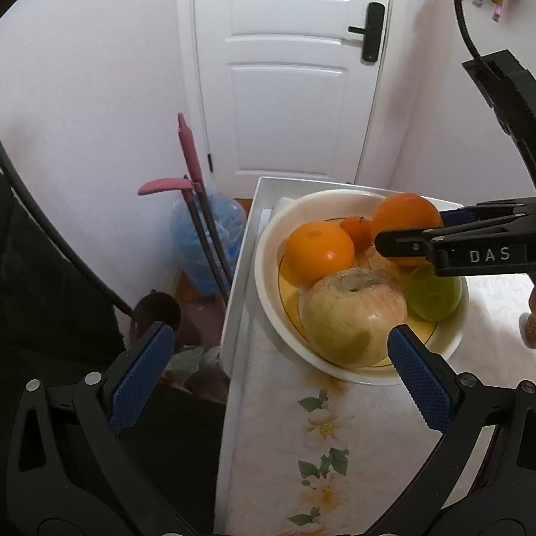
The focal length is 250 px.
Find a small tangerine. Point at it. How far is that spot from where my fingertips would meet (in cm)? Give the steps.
Where the fingertips would meet: pixel (282, 318), depth ≈ 13.1 cm
Small tangerine: pixel (356, 231), depth ≈ 22.8 cm
Ahead = object depth - fingertip depth = 22.8 - 13.1 = 9.7 cm
Right of the fingertips ≈ 6.8 cm
Down from the fingertips ≈ -5.4 cm
Straight-line distance = √(ahead² + right² + down²) = √(9.7² + 6.8² + (-5.4)²) = 13.0 cm
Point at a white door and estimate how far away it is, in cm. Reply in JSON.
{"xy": [284, 83], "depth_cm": 87.5}
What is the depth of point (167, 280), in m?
0.987
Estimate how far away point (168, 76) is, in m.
0.709
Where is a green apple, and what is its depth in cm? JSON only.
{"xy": [434, 293], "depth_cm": 17.1}
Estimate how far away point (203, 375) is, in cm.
55.7
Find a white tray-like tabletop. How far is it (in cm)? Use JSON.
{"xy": [238, 289], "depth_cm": 18.6}
